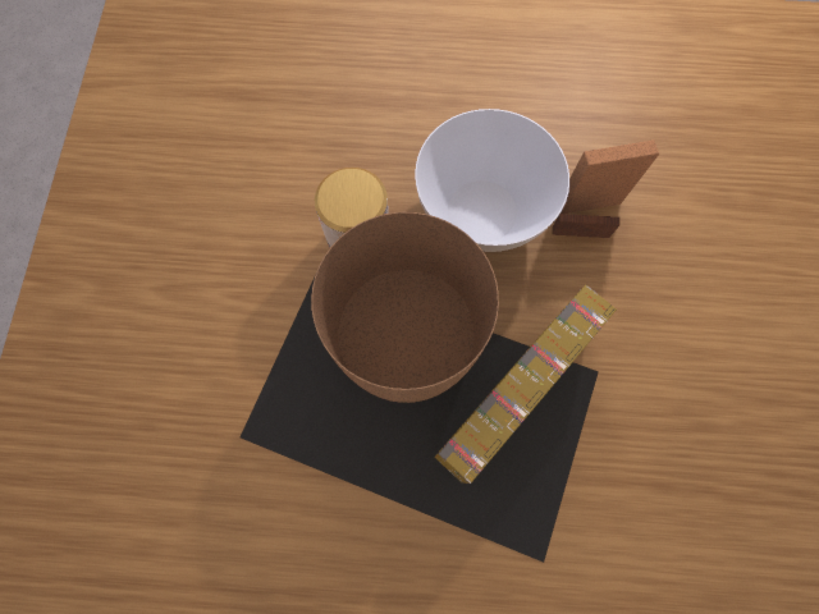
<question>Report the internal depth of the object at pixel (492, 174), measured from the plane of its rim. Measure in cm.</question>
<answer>8.4 cm.</answer>
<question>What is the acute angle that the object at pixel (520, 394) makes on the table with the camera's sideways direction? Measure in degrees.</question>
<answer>47°.</answer>
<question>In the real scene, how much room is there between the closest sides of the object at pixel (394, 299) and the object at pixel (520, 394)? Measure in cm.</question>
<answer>2.9 cm.</answer>
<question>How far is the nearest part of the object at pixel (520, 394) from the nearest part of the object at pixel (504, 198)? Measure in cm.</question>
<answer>7.1 cm.</answer>
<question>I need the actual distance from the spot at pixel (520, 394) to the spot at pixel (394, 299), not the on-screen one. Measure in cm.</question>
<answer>19.1 cm.</answer>
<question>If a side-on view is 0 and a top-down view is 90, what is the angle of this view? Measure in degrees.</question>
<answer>73°.</answer>
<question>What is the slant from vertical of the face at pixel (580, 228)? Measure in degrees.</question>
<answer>2°.</answer>
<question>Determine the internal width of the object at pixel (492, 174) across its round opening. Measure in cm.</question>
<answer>16.1 cm.</answer>
